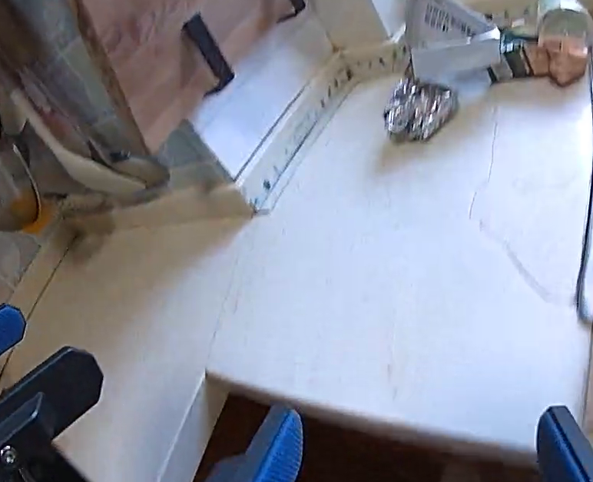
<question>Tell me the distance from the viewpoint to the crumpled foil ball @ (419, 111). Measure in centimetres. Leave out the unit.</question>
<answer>44.9</answer>
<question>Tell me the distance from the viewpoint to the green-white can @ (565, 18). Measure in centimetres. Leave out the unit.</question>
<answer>40.7</answer>
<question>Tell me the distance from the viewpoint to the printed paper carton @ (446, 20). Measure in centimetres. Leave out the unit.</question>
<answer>48.4</answer>
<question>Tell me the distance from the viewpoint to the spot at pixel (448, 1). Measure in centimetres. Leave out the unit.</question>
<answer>46.8</answer>
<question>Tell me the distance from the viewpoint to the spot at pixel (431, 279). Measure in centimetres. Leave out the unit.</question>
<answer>34.2</answer>
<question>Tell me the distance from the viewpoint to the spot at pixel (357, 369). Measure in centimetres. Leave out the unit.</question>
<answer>32.7</answer>
